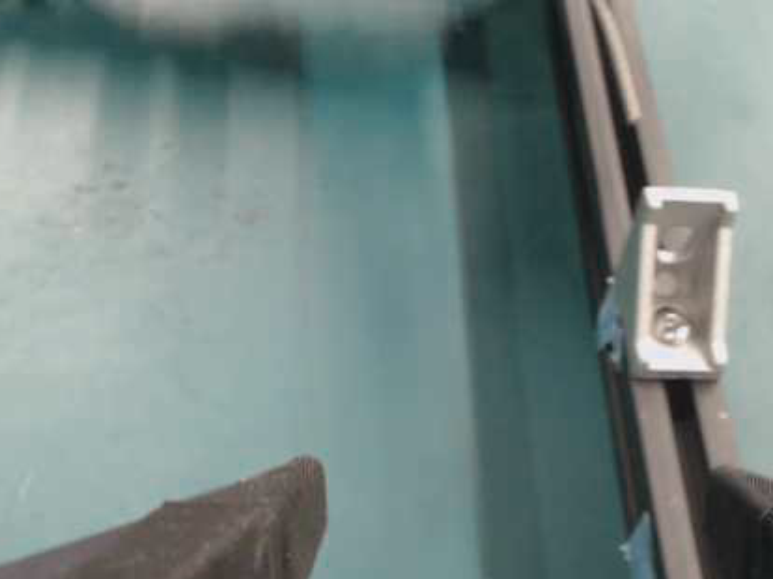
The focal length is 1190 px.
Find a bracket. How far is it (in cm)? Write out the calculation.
Location: (680, 286)
Edges: (659, 380), (674, 188)
Apparent span = √((674 - 659)² + (380 - 188)²) = 193 px
Physical span ≈ 3.8 cm
Depth = focal length · physical span / apparent span = 1190 · 3.8 / 193 = 23.4 cm
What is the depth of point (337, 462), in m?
0.264
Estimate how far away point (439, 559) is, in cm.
25.3
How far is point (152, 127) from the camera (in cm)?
31.9
